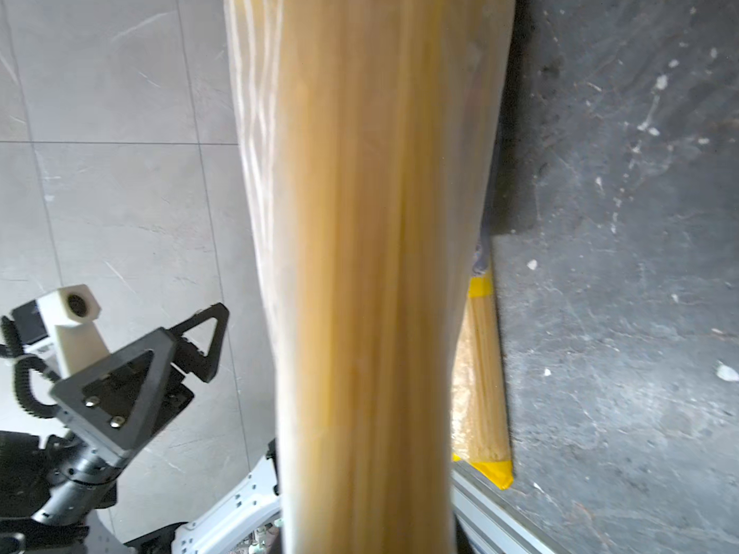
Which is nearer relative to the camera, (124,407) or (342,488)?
(342,488)

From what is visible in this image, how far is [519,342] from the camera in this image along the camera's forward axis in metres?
0.27

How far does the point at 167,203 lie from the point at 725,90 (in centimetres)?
76.7

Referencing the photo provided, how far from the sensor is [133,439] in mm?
244

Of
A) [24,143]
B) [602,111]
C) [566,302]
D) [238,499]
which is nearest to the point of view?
[602,111]

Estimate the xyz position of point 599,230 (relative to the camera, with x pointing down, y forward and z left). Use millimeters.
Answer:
(-25, 202, -133)

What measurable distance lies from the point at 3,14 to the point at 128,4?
178mm

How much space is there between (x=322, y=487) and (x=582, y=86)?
0.766 feet

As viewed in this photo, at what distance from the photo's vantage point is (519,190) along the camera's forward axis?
0.25 meters

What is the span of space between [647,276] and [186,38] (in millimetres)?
832

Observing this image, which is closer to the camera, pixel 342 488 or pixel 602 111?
pixel 342 488

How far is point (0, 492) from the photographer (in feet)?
0.88

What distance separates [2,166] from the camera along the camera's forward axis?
593 millimetres

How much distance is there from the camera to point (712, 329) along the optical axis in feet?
0.53

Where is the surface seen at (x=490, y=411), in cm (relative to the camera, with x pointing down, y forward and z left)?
(10.3, 28.3, -9.8)

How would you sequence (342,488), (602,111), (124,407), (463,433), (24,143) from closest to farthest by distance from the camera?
(342,488), (602,111), (124,407), (463,433), (24,143)

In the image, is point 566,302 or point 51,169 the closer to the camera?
point 566,302

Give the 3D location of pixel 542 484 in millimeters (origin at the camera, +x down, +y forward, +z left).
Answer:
(150, 265, -133)

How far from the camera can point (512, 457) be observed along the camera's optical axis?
289 millimetres

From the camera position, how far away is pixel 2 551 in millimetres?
290

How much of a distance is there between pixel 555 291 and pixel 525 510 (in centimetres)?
17.9

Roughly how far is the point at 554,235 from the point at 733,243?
0.09m

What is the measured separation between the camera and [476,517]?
0.34m
